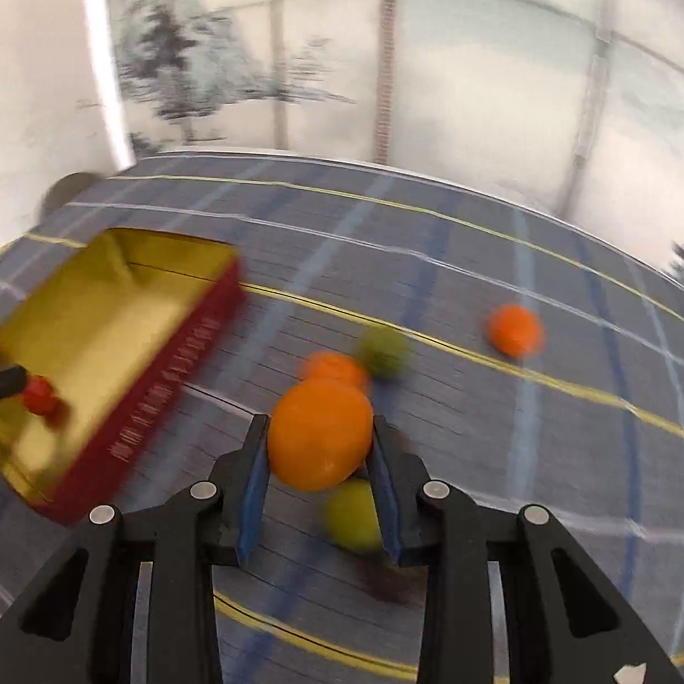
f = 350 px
How wide should I open the fingers to get around the orange fruit at (321, 422)? Roughly is fine.
Answer: 3 centimeters
What's the camera's distance to the orange fruit at (321, 422)?
a: 6 centimeters b: 10 centimeters c: 18 centimeters
Answer: b
